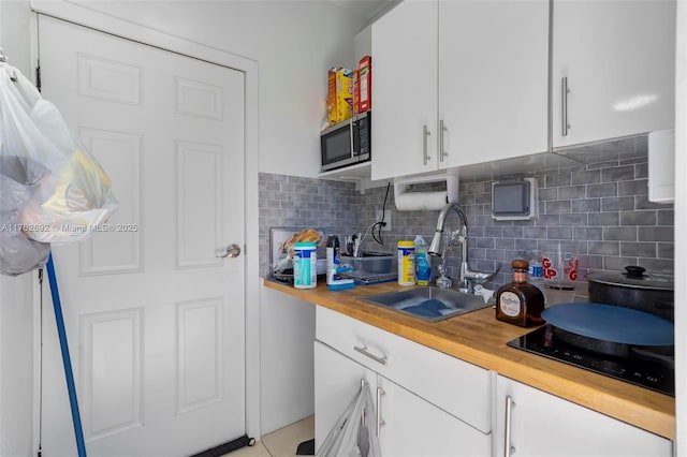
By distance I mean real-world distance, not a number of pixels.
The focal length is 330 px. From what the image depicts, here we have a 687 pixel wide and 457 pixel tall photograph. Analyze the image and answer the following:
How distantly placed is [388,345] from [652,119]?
2.99 ft

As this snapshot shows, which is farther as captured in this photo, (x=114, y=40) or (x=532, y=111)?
(x=114, y=40)

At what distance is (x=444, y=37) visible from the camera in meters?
1.22

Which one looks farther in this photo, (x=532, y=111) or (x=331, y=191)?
(x=331, y=191)

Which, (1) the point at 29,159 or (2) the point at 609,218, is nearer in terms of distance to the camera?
(1) the point at 29,159

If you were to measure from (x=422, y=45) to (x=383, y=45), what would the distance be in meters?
0.24

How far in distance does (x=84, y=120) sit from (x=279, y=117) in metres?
0.88

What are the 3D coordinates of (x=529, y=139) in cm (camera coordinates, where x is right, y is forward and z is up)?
(56, 98, 27)

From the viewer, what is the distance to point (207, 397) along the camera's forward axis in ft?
5.40

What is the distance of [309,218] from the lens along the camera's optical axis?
6.42ft

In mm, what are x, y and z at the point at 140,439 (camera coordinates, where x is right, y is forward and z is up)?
(-915, 1477, -949)

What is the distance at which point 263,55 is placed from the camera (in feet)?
5.82

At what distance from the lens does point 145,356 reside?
148 cm

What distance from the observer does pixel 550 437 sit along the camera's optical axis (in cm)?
69

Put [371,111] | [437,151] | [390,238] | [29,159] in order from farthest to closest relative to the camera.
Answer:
[390,238], [371,111], [437,151], [29,159]

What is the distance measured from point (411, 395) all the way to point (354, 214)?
1334 mm

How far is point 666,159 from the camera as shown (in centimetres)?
60

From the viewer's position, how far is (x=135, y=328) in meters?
1.46

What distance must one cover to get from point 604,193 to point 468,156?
1.53ft

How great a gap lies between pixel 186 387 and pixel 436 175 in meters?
1.54

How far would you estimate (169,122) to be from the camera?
5.01ft

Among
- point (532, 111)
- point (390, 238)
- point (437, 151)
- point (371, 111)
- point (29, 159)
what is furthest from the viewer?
point (390, 238)

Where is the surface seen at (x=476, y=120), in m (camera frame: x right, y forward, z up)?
(0.45, 1.13, 0.37)
